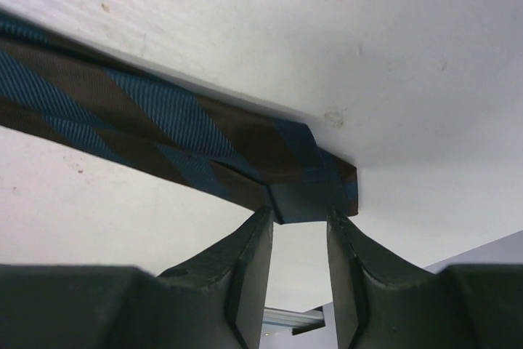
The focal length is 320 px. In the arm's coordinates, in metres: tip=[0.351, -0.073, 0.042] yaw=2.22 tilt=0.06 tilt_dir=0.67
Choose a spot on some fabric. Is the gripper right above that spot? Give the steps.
Fabric: pixel (79, 99)
Spot straight below the gripper: (298, 176)
Error right in the picture ≈ -0.087 m
Error up in the picture ≈ 0.048 m
Picture right, in the arm's axes = (cos(yaw), sin(yaw)) = (cos(2.22), sin(2.22)) = (-0.605, 0.797)
Picture up, in the arm's axes = (-sin(yaw), cos(yaw)) = (-0.797, -0.605)
Move = error right · picture right + error up · picture up = -0.087 · (-0.605, 0.797) + 0.048 · (-0.797, -0.605) = (0.014, -0.098) m
Target = tip + move = (0.351, -0.073) + (0.014, -0.098) = (0.365, -0.171) m
Length of the move = √(0.014² + (-0.098)²) = 0.099 m
Lined up (within 0.02 m)? 0.099 ≥ 0.02, so no
